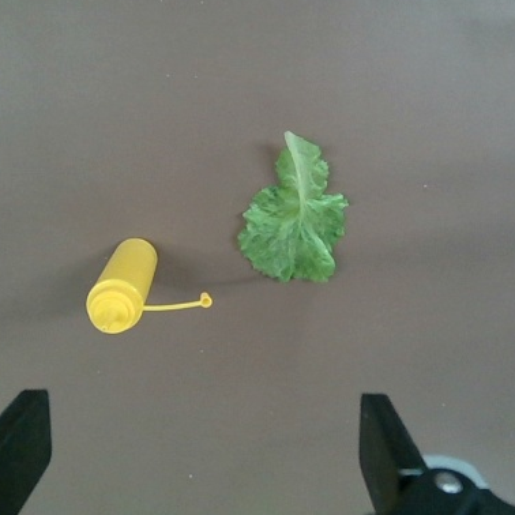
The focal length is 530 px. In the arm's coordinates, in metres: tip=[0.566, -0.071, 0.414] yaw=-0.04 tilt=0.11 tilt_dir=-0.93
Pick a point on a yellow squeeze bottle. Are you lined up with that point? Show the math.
Yellow squeeze bottle: at (119, 296)
Spot straight below the gripper: (204, 192)
Error right in the image: about -0.070 m
Error up in the image: about -0.055 m
Image right, in the arm's axes = (cos(yaw), sin(yaw)) = (cos(-0.04), sin(-0.04)) = (0.999, -0.040)
Image up, in the arm's axes = (-sin(yaw), cos(yaw)) = (0.040, 0.999)
Move = error right * image right + error up * image up = -0.070 * (0.999, -0.040) + (-0.055) * (0.040, 0.999) = (-0.072, -0.052) m
Target = tip + move = (0.566, -0.071) + (-0.072, -0.052) = (0.494, -0.123) m
Length of the move = sqrt((-0.072)^2 + (-0.052)^2) = 0.089 m
Lined up (within 0.02 m)? 0.089 >= 0.02, so no
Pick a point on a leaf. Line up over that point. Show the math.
Leaf: at (293, 228)
Spot straight below the gripper: (204, 192)
Error right in the image: about 0.095 m
Error up in the image: about -0.038 m
Image right, in the arm's axes = (cos(yaw), sin(yaw)) = (cos(-0.04), sin(-0.04)) = (0.999, -0.040)
Image up, in the arm's axes = (-sin(yaw), cos(yaw)) = (0.040, 0.999)
Move = error right * image right + error up * image up = 0.095 * (0.999, -0.040) + (-0.038) * (0.040, 0.999) = (0.093, -0.042) m
Target = tip + move = (0.566, -0.071) + (0.093, -0.042) = (0.659, -0.113) m
Length of the move = sqrt(0.093^2 + (-0.042)^2) = 0.102 m
Lined up before the move (within 0.02 m)? 0.102 >= 0.02, so no
